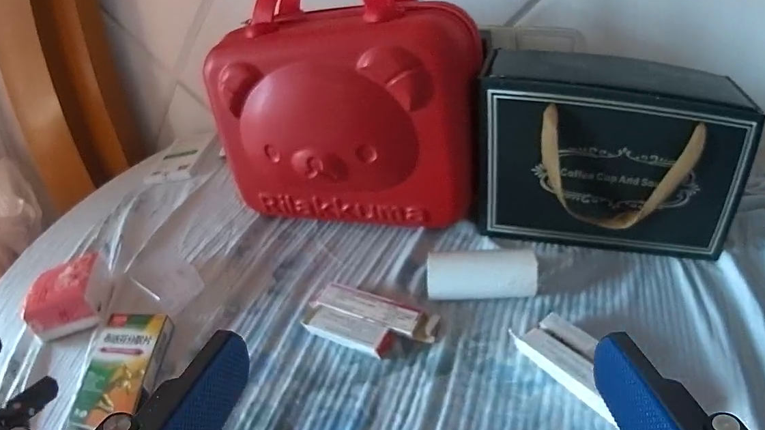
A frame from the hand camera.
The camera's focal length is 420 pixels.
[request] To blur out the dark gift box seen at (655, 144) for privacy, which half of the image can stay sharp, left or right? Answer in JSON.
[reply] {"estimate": "left"}
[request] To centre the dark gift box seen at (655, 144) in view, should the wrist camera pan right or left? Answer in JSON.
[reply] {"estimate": "right"}
